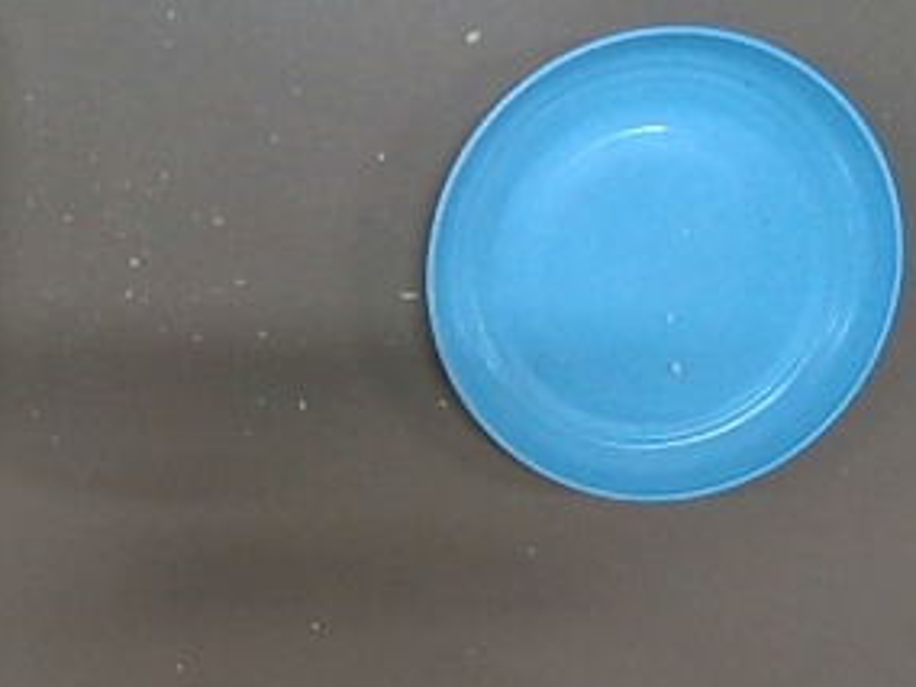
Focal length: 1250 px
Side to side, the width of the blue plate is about 199 mm.
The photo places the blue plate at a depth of 538 mm.
